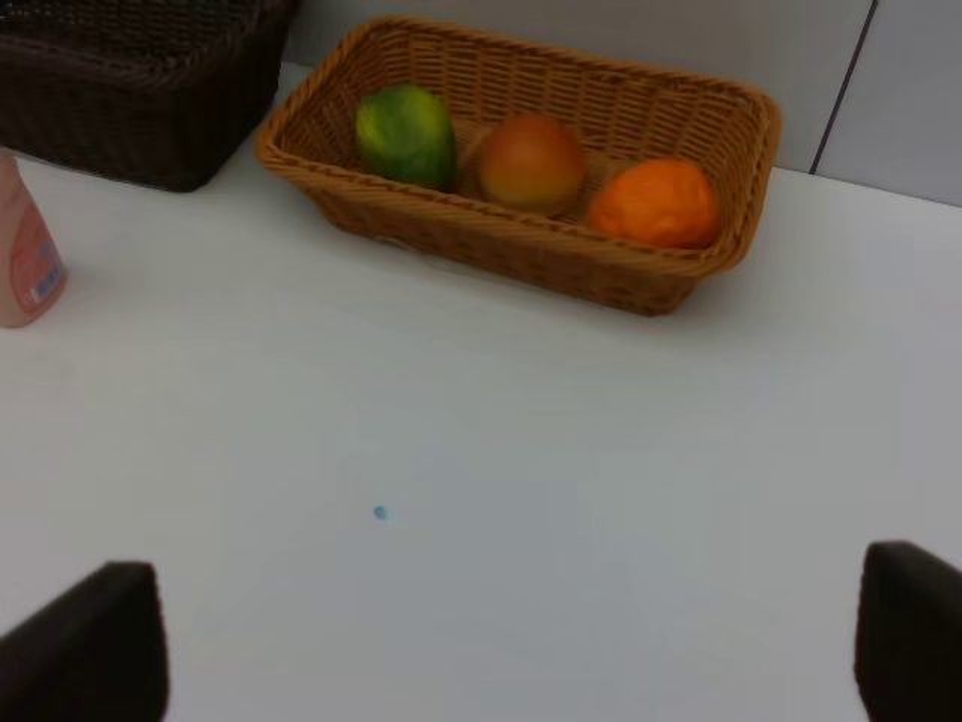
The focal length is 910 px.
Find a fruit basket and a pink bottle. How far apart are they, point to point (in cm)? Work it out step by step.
Fruit basket: pixel (519, 253), depth ~ 52.0 cm
Pink bottle: pixel (23, 248), depth ~ 47.8 cm
Difference across the image ~ 25.8 cm
Depth difference = 52.0 - 47.8 = 4.2 cm
Straight-line distance = sqrt(difference across the image**2 + depth difference**2) = sqrt(25.8**2 + 4.2**2) = 26.1 cm
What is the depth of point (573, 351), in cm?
51.4
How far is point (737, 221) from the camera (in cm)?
49.0
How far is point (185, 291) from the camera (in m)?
0.526
